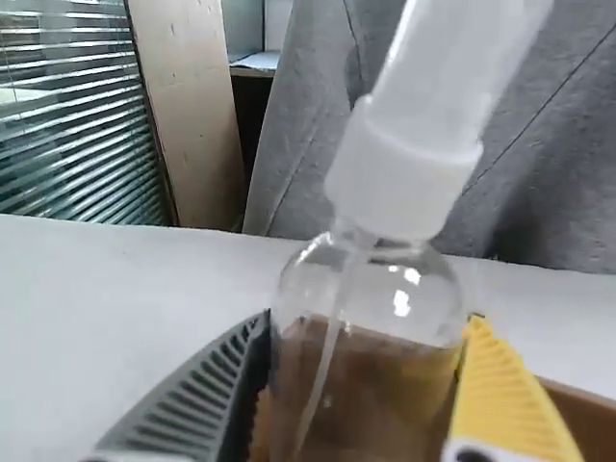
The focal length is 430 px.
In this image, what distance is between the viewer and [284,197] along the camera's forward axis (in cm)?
38.9

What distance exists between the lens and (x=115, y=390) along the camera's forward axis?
0.210 metres

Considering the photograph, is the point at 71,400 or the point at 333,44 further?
the point at 333,44

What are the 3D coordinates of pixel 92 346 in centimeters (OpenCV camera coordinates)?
(-11.6, 6.0, 23.5)

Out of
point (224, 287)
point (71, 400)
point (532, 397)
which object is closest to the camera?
point (532, 397)

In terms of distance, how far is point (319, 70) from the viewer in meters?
0.339

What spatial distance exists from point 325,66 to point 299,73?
21mm

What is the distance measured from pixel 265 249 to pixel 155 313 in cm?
9.8

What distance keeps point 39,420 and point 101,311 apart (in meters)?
0.076

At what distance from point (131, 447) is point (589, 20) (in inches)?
12.86

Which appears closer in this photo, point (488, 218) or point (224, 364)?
point (224, 364)

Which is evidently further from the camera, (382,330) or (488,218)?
(488,218)

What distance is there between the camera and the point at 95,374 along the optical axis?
0.217m

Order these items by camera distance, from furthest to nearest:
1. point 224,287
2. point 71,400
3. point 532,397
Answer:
point 224,287 > point 71,400 > point 532,397

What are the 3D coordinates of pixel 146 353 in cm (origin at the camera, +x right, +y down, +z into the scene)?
(-8.6, 6.3, 23.1)

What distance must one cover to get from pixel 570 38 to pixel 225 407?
1.003ft

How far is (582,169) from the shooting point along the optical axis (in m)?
0.307

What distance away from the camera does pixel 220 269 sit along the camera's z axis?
307 millimetres

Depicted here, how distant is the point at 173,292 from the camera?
0.921 feet

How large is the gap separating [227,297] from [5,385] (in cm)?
12.2

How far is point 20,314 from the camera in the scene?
0.839 feet

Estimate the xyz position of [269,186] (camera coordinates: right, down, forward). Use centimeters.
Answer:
(-3.5, -4.2, 38.4)

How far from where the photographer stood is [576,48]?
0.907ft
